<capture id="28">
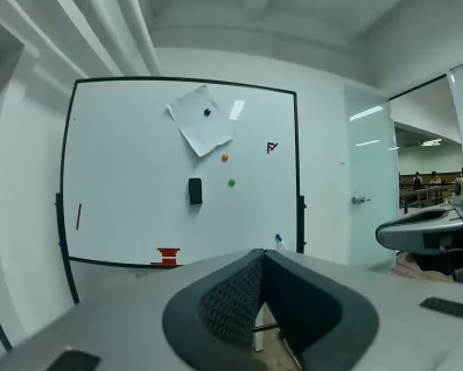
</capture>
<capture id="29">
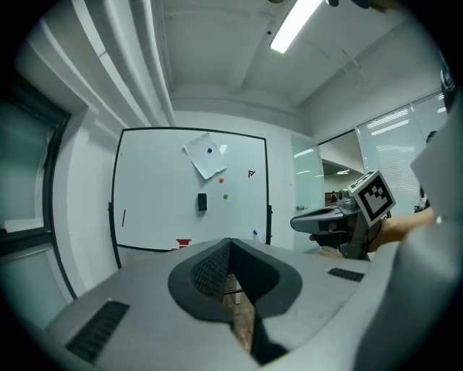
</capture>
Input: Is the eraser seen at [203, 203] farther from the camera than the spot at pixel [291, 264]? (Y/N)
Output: Y
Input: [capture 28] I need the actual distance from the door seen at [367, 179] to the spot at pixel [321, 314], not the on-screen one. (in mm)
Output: 2257 millimetres
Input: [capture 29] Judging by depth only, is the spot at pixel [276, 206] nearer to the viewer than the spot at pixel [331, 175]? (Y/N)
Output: Y
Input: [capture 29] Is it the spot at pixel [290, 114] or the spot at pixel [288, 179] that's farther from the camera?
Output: the spot at pixel [290, 114]
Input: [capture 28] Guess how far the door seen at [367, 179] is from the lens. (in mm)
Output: 1694 millimetres
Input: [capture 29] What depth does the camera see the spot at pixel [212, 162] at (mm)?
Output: 763 millimetres
